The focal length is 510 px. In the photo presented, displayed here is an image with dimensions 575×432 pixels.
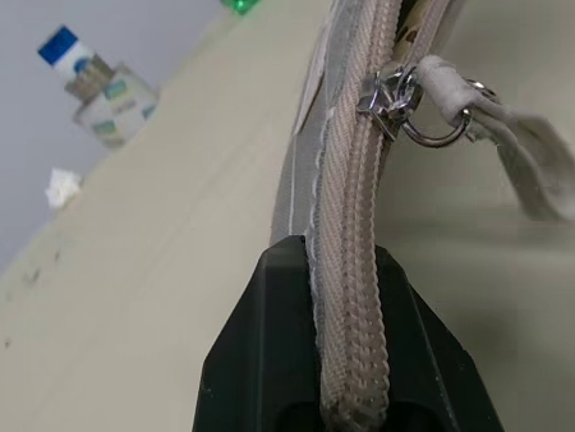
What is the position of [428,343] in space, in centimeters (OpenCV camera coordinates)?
(1.8, 1.6, 6.5)

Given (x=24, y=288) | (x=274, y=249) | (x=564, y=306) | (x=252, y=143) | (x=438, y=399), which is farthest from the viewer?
(x=24, y=288)

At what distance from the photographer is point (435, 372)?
0.201ft

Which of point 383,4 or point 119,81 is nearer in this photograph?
point 383,4

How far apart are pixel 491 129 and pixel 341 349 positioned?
0.133ft

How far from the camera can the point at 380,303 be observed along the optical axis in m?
0.07

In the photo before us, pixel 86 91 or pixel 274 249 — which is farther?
pixel 86 91

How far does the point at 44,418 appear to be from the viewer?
27.4cm

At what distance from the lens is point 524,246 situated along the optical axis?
12.9 cm

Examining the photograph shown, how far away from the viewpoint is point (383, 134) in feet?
0.25

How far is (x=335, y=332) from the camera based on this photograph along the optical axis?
0.06 metres

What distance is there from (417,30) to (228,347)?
6.4 cm

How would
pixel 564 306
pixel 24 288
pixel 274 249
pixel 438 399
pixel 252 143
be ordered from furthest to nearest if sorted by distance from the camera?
pixel 24 288 > pixel 252 143 > pixel 564 306 > pixel 274 249 > pixel 438 399

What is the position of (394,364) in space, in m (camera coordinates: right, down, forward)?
(0.013, 0.018, 0.062)

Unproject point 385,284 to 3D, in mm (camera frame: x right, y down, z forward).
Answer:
(14, 10, 71)

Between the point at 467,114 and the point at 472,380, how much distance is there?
0.04 m

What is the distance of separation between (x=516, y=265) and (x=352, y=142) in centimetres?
7.6

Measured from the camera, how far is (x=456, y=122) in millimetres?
71

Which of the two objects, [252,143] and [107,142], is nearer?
[252,143]

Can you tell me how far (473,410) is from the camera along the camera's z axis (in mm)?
58

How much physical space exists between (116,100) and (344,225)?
54.7cm

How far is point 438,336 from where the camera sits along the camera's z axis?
6.6cm
